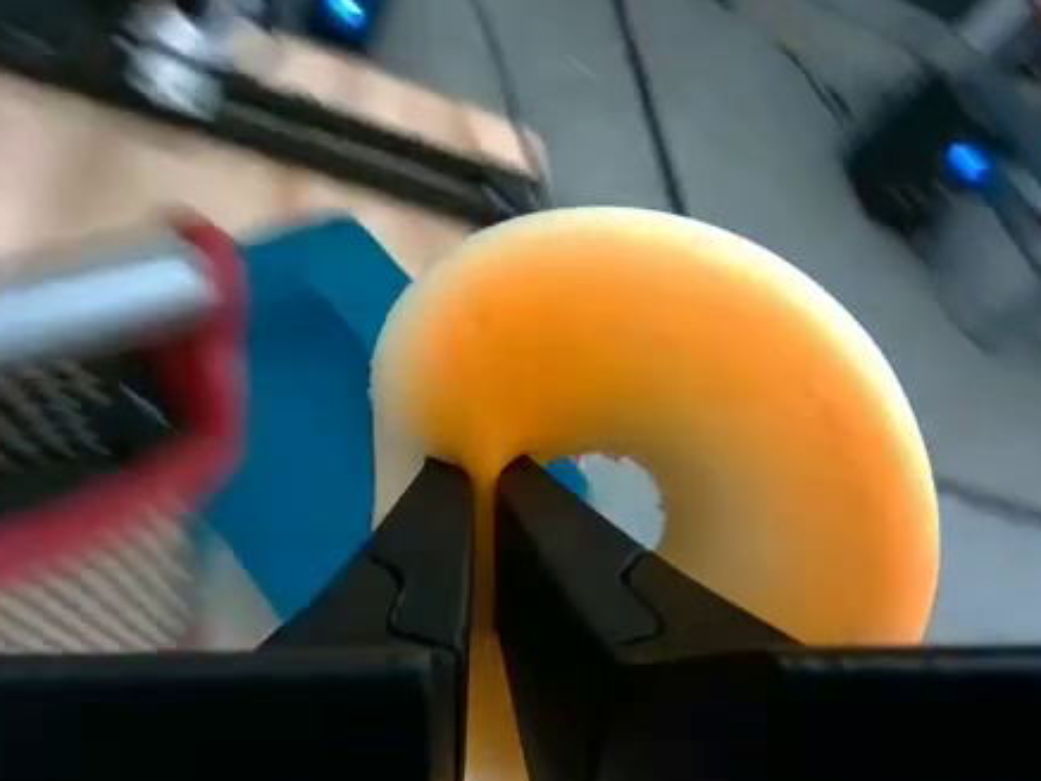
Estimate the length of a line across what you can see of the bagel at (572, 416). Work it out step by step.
Physical size ≈ 7.1 cm
Opposite edges: (375, 404), (919, 439)
Size in pixels = sqrt((919 - 375)^2 + (439 - 404)^2) = 545 px
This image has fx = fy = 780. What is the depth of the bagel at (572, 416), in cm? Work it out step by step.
Distance from the camera = focal length * physical size / size in pixels = 780 * 7.1 / 545 = 10.2 cm
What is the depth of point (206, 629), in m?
0.40
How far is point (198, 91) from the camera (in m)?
0.62
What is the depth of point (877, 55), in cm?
443.1
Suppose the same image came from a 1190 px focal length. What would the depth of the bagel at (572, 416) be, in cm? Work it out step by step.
Distance from the camera = focal length * physical size / size in pixels = 1190 * 7.1 / 545 = 15.5 cm
